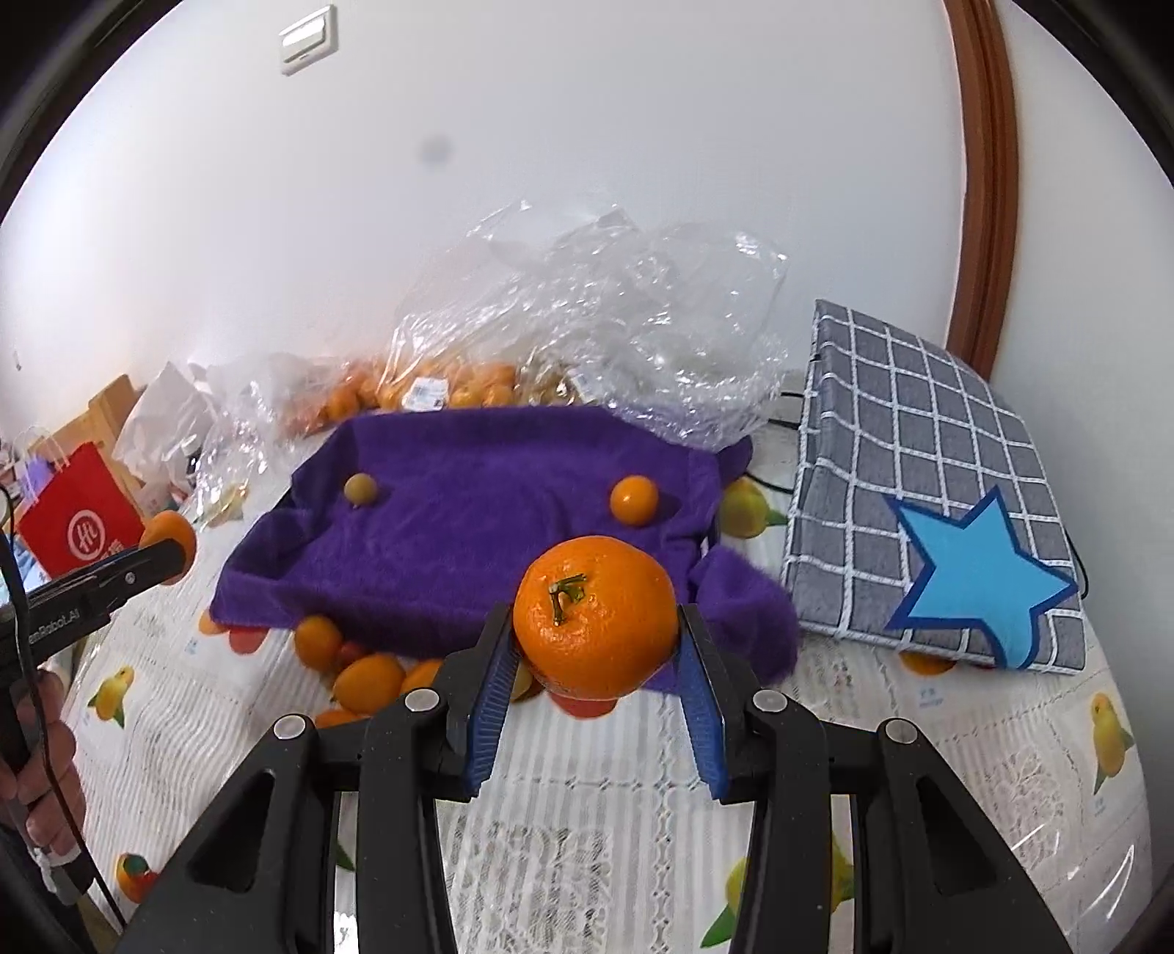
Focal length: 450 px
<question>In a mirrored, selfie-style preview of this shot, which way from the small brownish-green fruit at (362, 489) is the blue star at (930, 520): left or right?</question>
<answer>left</answer>
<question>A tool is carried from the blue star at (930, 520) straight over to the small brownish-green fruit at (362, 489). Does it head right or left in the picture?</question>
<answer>left</answer>
